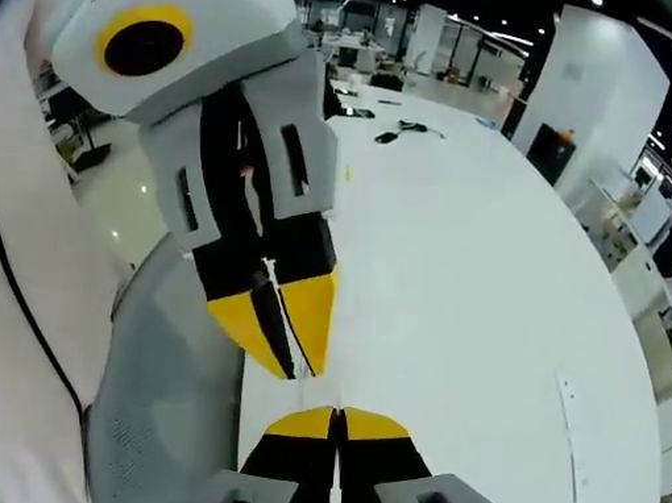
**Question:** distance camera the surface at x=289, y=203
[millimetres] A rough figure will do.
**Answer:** 99 millimetres.

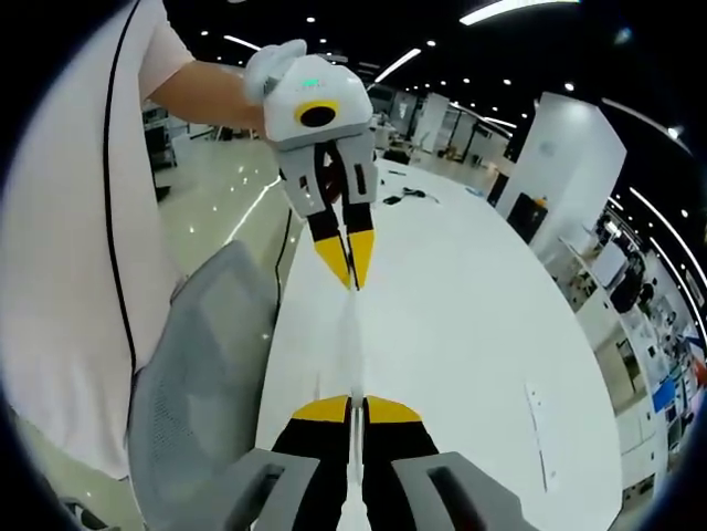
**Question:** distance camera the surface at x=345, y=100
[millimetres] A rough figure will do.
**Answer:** 113 millimetres.

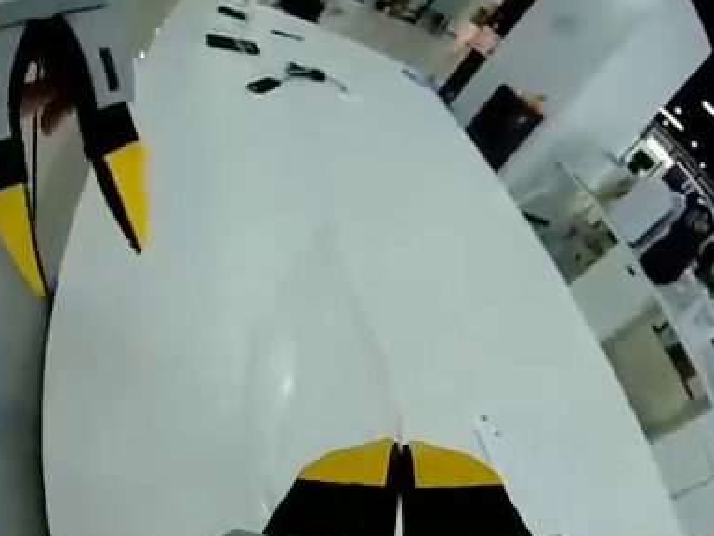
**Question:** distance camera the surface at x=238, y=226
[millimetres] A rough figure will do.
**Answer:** 571 millimetres.

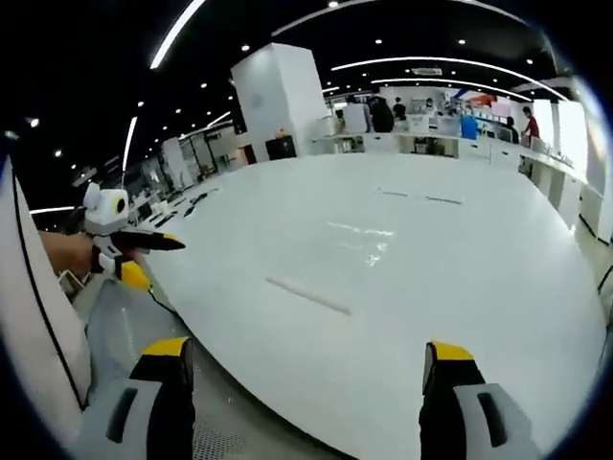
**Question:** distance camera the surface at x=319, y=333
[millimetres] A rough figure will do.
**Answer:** 246 millimetres.

